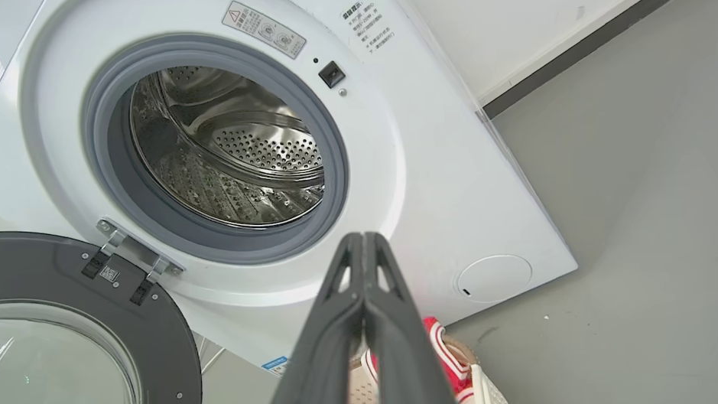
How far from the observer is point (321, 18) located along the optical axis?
375 millimetres

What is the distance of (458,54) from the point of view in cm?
96.5

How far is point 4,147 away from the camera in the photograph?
1.533 ft

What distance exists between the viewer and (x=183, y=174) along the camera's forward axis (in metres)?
0.815

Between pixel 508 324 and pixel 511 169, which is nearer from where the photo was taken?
pixel 511 169

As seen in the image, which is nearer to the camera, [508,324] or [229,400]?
[508,324]

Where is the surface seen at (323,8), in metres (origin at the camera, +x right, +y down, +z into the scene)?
(-0.035, -0.185, 0.369)

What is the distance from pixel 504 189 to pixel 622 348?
0.273m

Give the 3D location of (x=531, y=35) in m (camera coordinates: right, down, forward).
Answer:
(0.419, -0.405, 0.935)

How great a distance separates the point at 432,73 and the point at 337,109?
0.115 meters

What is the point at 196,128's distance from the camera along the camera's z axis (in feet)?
2.886

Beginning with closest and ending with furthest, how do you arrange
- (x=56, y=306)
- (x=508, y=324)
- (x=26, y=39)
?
(x=26, y=39) < (x=56, y=306) < (x=508, y=324)

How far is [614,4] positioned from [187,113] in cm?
101.8

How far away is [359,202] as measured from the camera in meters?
0.526

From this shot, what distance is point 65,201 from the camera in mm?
533

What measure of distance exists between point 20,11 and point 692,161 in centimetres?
91.9

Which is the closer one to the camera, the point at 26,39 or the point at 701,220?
the point at 26,39

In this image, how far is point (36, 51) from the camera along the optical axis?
1.327ft

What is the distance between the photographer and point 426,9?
0.909m

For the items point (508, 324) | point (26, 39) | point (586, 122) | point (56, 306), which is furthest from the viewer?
point (586, 122)

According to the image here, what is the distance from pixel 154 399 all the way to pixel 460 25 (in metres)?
0.982

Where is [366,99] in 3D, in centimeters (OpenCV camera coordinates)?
(0.8, -11.7, 43.9)

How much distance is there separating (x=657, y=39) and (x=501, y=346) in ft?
2.497
